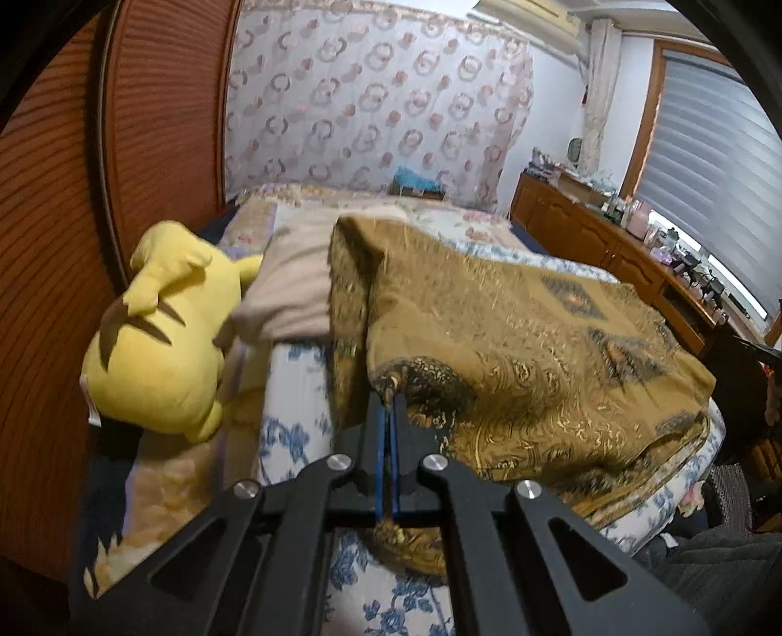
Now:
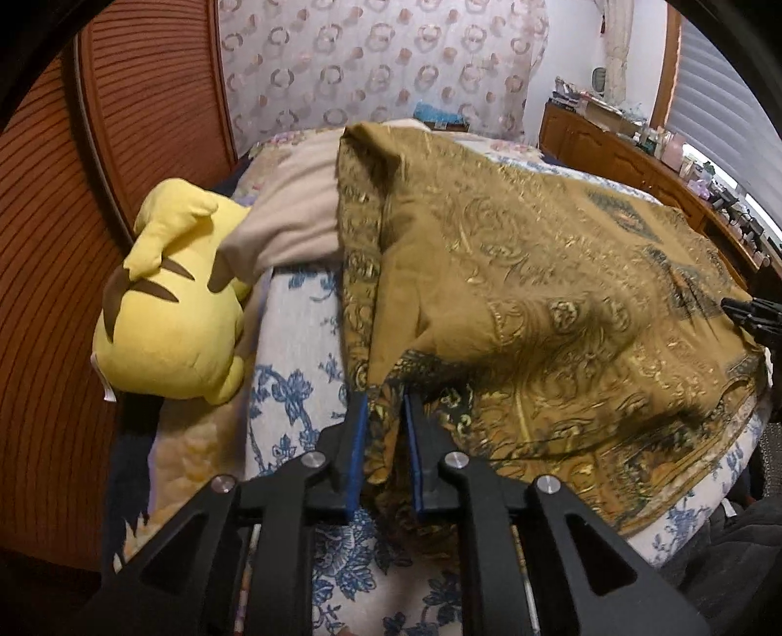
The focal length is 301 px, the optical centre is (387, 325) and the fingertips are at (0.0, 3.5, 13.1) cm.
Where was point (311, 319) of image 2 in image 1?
[307, 385]
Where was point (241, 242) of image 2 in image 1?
[250, 314]
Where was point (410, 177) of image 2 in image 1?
[391, 269]
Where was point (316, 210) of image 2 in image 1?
[312, 293]
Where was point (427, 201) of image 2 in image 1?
[404, 290]
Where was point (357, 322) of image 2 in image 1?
[343, 392]
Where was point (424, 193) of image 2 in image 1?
[401, 283]
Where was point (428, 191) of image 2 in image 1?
[404, 282]
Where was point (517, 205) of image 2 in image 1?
[476, 294]
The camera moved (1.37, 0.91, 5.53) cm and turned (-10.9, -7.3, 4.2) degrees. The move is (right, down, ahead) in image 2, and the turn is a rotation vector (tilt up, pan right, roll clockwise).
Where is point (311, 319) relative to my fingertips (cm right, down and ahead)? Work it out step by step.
Same point in image 1: (307, 385)
Lens distortion: small
With the camera's turn undone = (307, 385) rotated by (10.9, 7.3, -4.2) degrees = (351, 330)
Shift in x = 351 - 311 = 40 px
Pixels from centre = 351 - 387 = -36 px
Depth = (focal length × move right - pixels from centre × move ahead) / shift = (301 × 1.37 - (-36) × 5.53) / 40 = (412.37 - (-199.08)) / 40 = 611.45 / 40 = 15.3 cm
Right of the camera = (x - centre x) × depth / focal length = (311 - 387) × 15.3 / 301 = -3.9 cm
Down from the camera = (y - centre y) × depth / focal length = (319 - 325) × 15.3 / 301 = -0.3 cm
Offset = (right, down, depth) - fingertips = (-3.9, -0.3, 15.3) - (0.0, 3.5, 13.1) = (-3.9, -3.8, 2.2) cm
Would closing now pinch that exact spot? no
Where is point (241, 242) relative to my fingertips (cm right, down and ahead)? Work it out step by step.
Same point in image 1: (250, 314)
Lens distortion: too large to triangulate
Depth by eye ≈ 17.9 cm
Right of the camera ≈ -9.8 cm
Down from the camera ≈ -5.5 cm
Offset = (right, down, depth) - fingertips = (-9.8, -5.5, 17.9) - (0.0, 3.5, 13.1) = (-9.8, -9.0, 4.8) cm
Would closing now pinch that exact spot? no
